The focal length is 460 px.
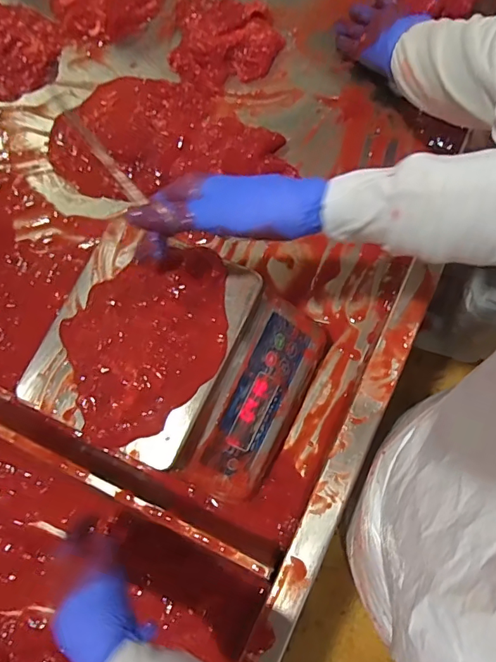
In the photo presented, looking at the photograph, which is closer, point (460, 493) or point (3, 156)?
point (460, 493)

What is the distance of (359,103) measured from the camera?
0.690 meters

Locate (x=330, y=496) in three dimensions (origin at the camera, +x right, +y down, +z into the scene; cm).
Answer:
(9.4, 18.7, 48.5)

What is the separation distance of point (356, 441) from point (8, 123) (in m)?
0.690

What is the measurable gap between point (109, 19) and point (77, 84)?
107mm

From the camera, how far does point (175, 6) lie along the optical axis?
2.578 ft

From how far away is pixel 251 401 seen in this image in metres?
0.503

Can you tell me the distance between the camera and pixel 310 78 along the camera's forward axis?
716 mm

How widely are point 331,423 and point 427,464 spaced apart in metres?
0.303

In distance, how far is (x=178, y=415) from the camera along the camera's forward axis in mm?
446

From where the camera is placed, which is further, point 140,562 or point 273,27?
point 273,27

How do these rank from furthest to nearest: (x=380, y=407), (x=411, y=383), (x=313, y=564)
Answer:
(x=411, y=383) > (x=380, y=407) > (x=313, y=564)

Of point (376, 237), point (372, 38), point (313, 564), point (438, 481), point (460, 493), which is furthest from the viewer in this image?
point (372, 38)

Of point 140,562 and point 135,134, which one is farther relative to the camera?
point 135,134

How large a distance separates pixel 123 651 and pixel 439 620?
253mm

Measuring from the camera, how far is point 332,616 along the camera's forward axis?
1.135 meters

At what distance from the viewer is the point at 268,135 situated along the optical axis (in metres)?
0.663

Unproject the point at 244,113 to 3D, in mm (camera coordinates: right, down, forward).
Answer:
(1, -303, 713)

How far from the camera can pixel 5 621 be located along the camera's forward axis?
0.516 m

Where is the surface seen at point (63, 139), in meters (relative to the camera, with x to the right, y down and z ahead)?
(-0.264, -0.267, 0.732)

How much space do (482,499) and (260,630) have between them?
0.362 meters

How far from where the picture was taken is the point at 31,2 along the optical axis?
33.32 inches

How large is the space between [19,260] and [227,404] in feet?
1.288
